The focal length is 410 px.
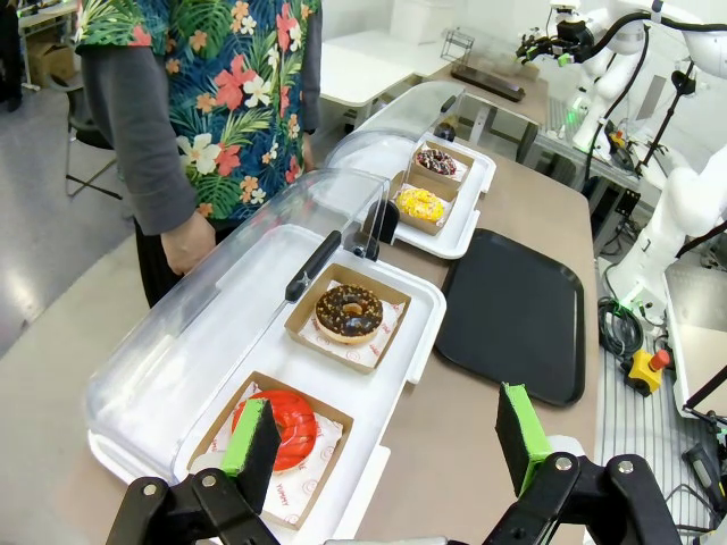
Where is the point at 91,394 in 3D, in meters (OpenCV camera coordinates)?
(-0.302, 0.109, 0.362)

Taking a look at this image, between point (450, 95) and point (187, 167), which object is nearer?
point (187, 167)

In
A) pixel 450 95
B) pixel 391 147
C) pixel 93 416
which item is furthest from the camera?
pixel 450 95

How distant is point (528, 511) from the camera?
0.268ft

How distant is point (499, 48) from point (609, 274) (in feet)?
4.46

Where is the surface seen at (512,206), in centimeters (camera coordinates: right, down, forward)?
(33.5, -20.9, 91.9)

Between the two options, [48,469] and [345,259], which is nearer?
[345,259]

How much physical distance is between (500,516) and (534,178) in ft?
3.01

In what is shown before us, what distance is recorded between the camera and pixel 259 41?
48.9cm

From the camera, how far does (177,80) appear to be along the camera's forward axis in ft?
1.46

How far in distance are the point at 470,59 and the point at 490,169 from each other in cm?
109.5

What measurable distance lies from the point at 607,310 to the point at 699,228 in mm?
323

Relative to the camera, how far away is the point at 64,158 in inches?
86.03

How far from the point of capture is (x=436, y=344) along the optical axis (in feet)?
1.92

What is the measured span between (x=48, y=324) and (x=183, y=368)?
60.07 inches

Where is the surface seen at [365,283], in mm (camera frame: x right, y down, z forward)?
(-10, -16, 608)

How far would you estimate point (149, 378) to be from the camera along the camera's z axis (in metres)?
0.44

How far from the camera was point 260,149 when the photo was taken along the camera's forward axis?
1.947ft

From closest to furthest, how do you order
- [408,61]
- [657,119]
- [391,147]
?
[391,147]
[408,61]
[657,119]

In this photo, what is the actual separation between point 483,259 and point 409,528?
0.50 meters

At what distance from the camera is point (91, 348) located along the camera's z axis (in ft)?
4.64

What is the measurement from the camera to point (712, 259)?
164.2 cm
